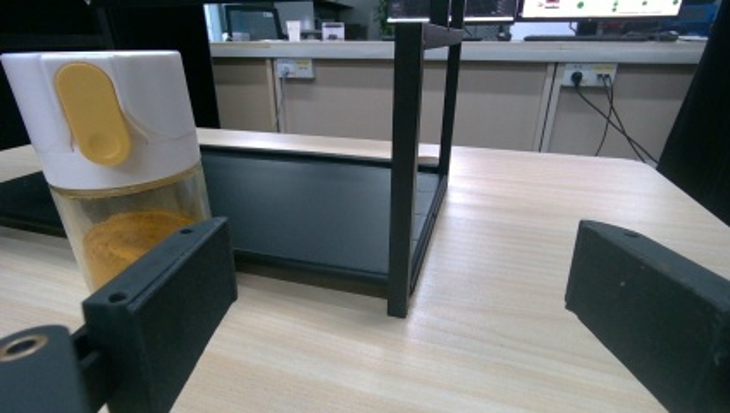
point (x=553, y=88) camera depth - 1294 mm
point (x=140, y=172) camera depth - 161 mm
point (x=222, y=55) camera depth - 1542 mm
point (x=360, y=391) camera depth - 173 mm
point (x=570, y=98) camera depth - 1295 mm
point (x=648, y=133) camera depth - 1273 mm
